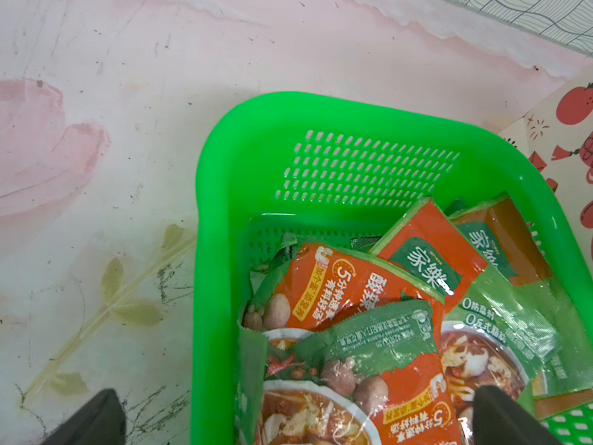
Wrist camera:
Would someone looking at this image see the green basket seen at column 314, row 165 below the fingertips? No.
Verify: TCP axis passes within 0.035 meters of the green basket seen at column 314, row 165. Yes.
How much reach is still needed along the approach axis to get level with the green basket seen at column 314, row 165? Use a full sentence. The forward distance from the fingertips along the gripper's pointing direction to the green basket seen at column 314, row 165 is 182 millimeters.
